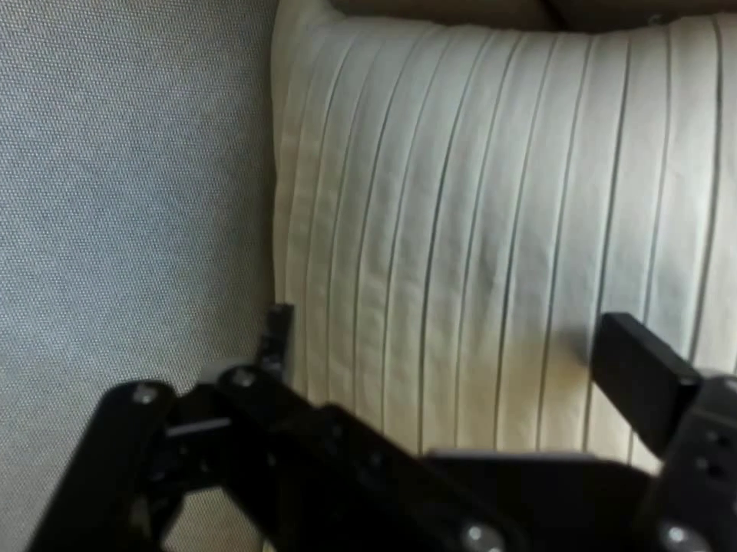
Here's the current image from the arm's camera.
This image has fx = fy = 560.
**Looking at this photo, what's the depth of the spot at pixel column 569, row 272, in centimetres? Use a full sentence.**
In camera coordinates, the spot at pixel column 569, row 272 has a depth of 17.4 centimetres.

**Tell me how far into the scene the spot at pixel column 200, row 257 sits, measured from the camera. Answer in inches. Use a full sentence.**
The spot at pixel column 200, row 257 appears at a camera distance of 10.6 inches.

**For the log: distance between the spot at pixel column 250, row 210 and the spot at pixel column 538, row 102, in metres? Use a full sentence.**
The spot at pixel column 250, row 210 and the spot at pixel column 538, row 102 sit about 0.145 metres from each other.

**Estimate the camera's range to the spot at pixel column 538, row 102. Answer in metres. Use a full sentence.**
The distance from the camera to the spot at pixel column 538, row 102 is 0.187 metres.

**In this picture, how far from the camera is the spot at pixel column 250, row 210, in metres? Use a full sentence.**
The distance between the lens and the spot at pixel column 250, row 210 is 0.274 metres.

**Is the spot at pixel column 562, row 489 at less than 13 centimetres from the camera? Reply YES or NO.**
YES

